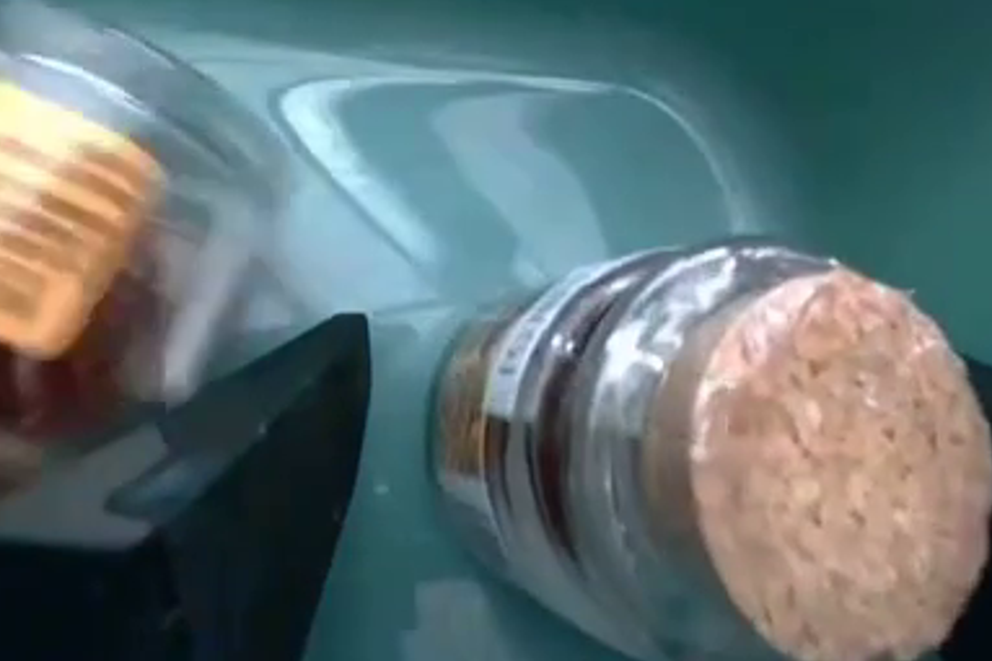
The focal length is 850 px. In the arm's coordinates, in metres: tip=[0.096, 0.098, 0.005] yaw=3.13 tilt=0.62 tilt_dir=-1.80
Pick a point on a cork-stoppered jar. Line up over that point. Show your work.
Cork-stoppered jar: at (749, 439)
Going straight down, the gripper lands at: (614, 350)
Gap right in the picture ≈ -0.001 m
Gap up in the picture ≈ -0.010 m
Picture right, in the arm's axes = (cos(yaw), sin(yaw)) = (cos(3.13), sin(3.13)) = (-1.000, 0.012)
Picture up, in the arm's axes = (-sin(yaw), cos(yaw)) = (-0.012, -1.000)
Move = gap right * picture right + gap up * picture up = -0.001 * (-1.000, 0.012) + (-0.010) * (-0.012, -1.000) = (0.001, 0.010) m
New position = tip + move = (0.096, 0.098) + (0.001, 0.010) = (0.097, 0.108) m
Distance to move = sqrt(0.001^2 + 0.010^2) = 0.010 m
Lined up to begin with (within 0.02 m)? 0.010 < 0.02, so yes
